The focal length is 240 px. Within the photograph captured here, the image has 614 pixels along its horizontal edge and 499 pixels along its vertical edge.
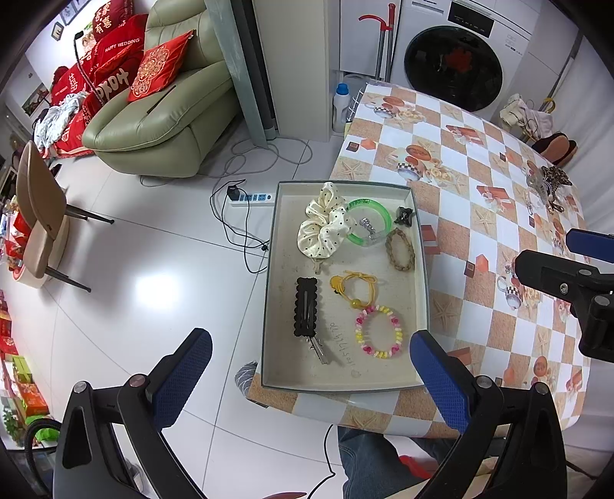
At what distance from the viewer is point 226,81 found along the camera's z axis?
0.703m

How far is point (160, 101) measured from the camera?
2.013 ft

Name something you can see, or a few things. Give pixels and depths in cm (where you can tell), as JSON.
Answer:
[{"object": "cream polka-dot scrunchie", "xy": [324, 228], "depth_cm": 30.4}, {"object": "green bangle", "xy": [370, 221]}, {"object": "black scalloped hair clip", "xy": [306, 306], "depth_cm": 30.3}, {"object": "table", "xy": [453, 200], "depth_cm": 36.2}, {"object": "shallow tray", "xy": [273, 276], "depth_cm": 32.0}, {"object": "braided brown bracelet", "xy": [400, 249]}]

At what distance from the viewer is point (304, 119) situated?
3.286ft

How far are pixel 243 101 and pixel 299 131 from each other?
1.123 feet

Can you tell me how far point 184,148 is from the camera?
760 mm

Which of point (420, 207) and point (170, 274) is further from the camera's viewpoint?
point (170, 274)

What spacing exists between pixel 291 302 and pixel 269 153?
3.350ft

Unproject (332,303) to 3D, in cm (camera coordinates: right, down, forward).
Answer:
(3.0, 5.5, 31.2)

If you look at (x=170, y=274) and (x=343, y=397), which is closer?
(x=343, y=397)

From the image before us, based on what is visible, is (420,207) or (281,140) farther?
(281,140)

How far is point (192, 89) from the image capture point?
607mm

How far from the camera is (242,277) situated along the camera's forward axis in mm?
923

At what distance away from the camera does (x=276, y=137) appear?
1.146 meters

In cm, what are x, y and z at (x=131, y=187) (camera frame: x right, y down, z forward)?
(-113.1, -47.7, 113.5)

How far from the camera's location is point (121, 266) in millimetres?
976

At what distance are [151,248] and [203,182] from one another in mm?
427

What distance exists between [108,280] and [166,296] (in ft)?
1.550
